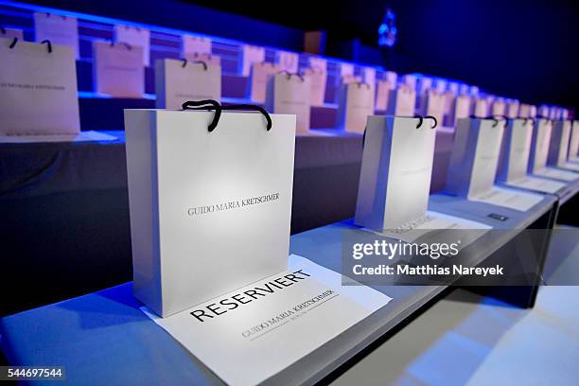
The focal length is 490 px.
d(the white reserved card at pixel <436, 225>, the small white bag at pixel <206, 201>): 637 mm
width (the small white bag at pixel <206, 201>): 226 mm
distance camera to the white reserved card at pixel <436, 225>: 1121 mm
